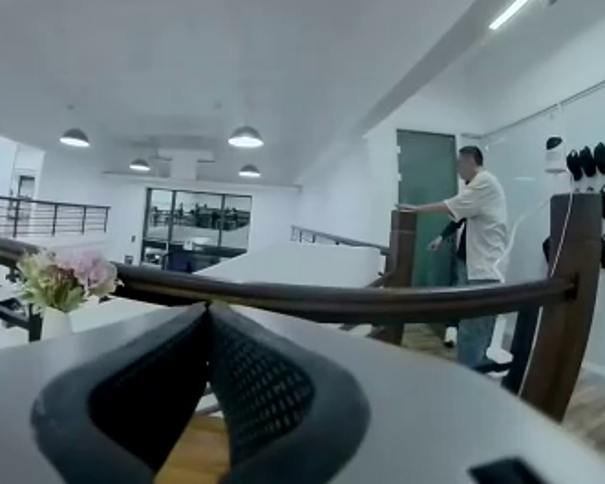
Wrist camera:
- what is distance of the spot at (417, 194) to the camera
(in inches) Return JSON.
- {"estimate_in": 130.5}
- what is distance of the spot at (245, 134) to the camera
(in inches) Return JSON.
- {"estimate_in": 140.0}
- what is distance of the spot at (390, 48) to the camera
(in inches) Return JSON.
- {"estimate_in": 68.0}
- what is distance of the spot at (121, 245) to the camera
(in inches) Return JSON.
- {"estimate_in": 238.2}
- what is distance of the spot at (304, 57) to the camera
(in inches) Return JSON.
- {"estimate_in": 124.8}
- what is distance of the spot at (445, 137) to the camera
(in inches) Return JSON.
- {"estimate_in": 131.0}
